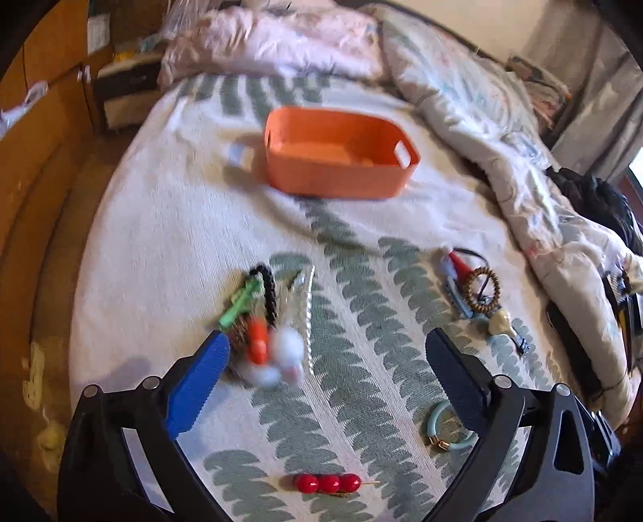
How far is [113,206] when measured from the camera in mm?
239

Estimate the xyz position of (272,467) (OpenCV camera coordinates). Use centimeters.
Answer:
(-4.1, 16.8, 14.8)

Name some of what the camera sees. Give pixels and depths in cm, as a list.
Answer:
- leaf-patterned bedspread (161, 225): 23.3 cm
- orange basket (342, 155): 37.7 cm
- rumpled quilt (502, 133): 65.6 cm
- green clip (241, 303): 20.6 cm
- pearl hair clip (308, 305): 21.1 cm
- orange cap (256, 341): 16.6 cm

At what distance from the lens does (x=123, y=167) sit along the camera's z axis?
0.291m

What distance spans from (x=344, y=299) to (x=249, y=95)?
0.478m

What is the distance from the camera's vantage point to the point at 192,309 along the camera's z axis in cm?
19.9

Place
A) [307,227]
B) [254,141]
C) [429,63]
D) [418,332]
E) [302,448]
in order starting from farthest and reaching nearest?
1. [429,63]
2. [254,141]
3. [307,227]
4. [418,332]
5. [302,448]

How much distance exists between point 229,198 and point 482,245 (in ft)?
1.215

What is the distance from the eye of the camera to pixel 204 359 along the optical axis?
0.282 feet

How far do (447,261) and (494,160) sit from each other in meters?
0.317

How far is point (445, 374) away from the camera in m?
0.085

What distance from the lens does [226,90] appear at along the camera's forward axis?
17.18 inches

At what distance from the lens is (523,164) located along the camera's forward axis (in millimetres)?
393

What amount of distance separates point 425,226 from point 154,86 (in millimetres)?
1298

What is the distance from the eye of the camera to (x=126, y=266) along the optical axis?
0.203 metres

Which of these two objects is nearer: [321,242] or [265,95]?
[321,242]

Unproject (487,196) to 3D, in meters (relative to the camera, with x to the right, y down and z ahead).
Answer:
(0.344, -0.137, 0.423)

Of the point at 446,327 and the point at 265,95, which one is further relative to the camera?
the point at 265,95
